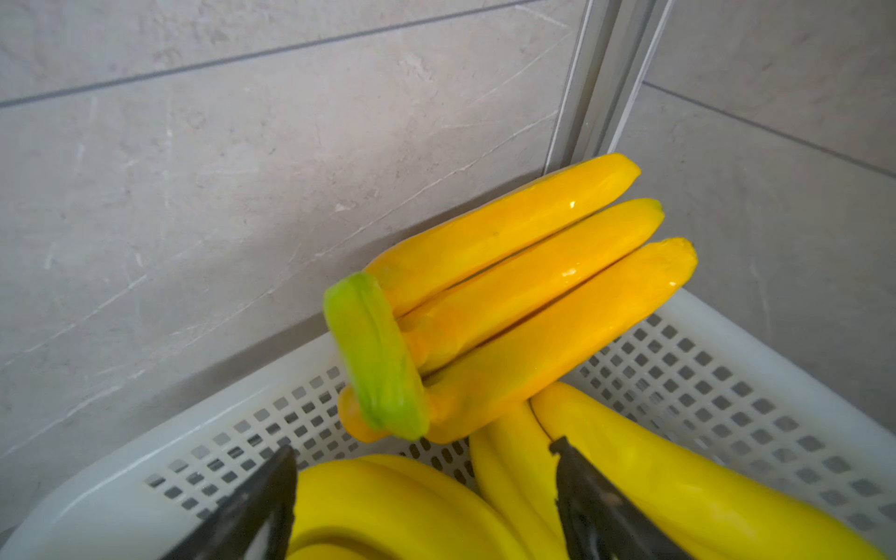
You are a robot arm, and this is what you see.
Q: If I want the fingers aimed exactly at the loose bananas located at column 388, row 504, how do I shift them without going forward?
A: 0.021 m left, then 0.064 m down.
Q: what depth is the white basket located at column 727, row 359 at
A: 0.179 m.
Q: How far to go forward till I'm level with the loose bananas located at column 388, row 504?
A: 0.024 m.
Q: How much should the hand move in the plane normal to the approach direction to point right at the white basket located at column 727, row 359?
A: 0.168 m right, then 0.030 m down.
